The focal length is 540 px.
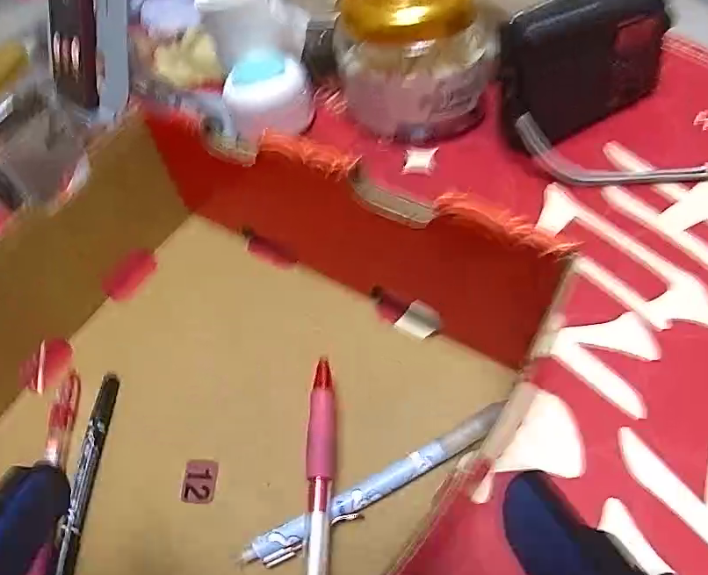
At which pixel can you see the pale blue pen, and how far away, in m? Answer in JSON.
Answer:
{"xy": [377, 484], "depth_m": 0.210}

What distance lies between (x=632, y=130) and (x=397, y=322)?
8.95 inches

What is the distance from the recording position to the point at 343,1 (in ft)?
1.029

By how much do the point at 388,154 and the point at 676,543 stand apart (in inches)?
11.08

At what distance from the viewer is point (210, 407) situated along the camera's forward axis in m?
0.254

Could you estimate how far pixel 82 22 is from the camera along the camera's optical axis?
0.284m

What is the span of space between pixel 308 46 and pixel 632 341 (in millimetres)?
292

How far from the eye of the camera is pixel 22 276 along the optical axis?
25.2 centimetres

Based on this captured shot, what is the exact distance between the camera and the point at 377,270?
0.836 ft

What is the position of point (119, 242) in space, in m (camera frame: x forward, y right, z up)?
(0.300, -0.139, 0.028)

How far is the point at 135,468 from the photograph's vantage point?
9.35 inches

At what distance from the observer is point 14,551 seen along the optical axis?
75mm

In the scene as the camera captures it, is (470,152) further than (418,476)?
Yes

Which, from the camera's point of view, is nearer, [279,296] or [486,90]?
[279,296]

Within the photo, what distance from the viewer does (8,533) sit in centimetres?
7.4

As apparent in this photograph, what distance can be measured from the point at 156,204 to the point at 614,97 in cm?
31.5

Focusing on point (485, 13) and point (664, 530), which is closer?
point (664, 530)

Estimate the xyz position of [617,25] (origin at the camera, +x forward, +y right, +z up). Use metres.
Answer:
(0.287, 0.173, 0.166)
